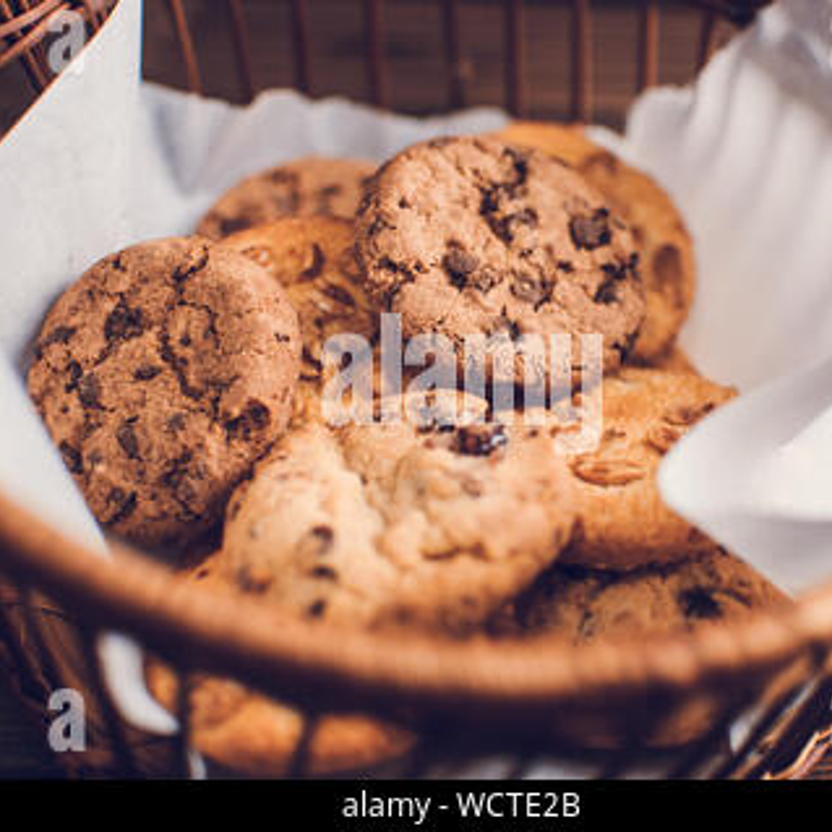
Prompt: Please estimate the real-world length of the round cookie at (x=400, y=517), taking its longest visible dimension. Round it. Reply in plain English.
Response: Roughly 7 cm at its longest.

